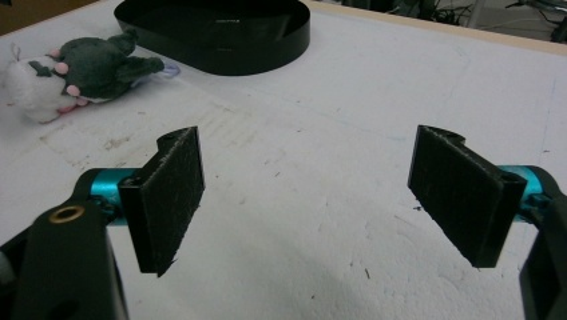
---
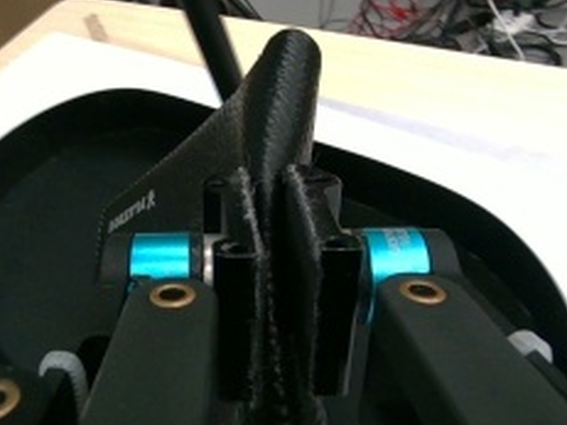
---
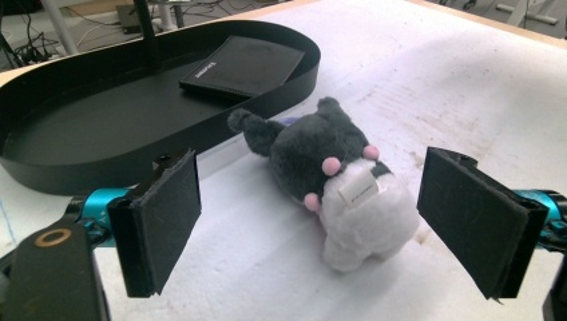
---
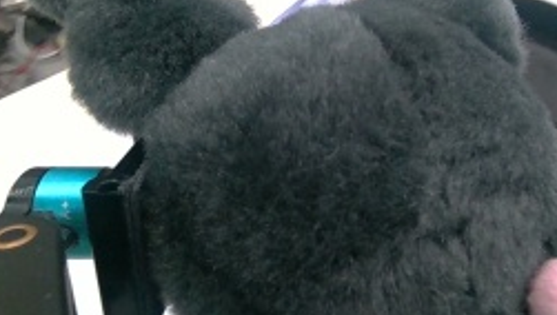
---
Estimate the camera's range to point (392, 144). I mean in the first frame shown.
Roughly 22.0 cm.
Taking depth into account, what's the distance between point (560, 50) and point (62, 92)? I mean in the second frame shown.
It comes to 113.9 cm.
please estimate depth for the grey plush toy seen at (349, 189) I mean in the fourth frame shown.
Close to 6.7 cm.
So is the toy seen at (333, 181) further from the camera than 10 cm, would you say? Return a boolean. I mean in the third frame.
True
